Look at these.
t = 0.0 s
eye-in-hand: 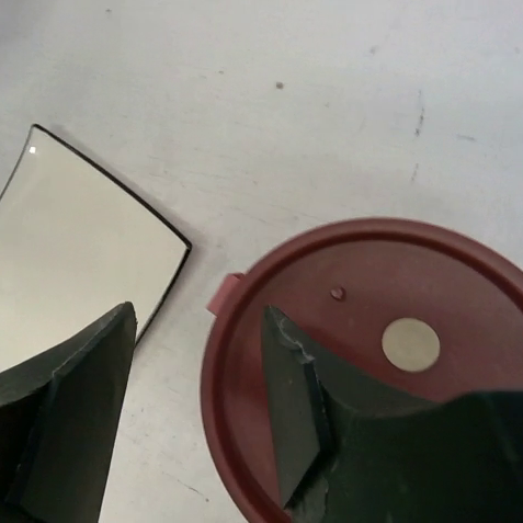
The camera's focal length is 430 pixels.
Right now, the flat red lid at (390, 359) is 3.2in from the gripper tips.
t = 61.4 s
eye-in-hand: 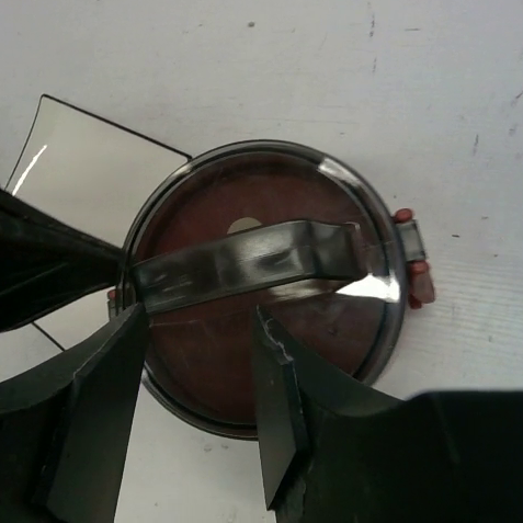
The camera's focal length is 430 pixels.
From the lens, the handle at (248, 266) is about 6.9in away.
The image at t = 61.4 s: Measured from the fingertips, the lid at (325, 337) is 3.0in away.
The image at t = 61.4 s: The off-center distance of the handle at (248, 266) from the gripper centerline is 0.8in right.
